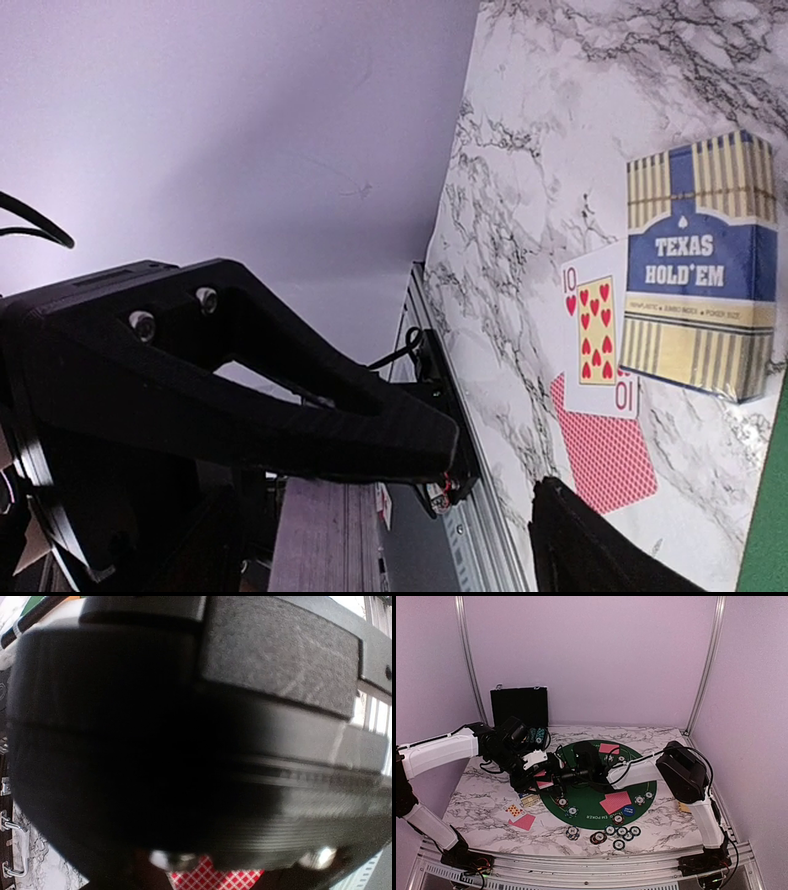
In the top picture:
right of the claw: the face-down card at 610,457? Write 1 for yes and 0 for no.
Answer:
1
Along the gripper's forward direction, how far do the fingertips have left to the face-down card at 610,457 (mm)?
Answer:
67
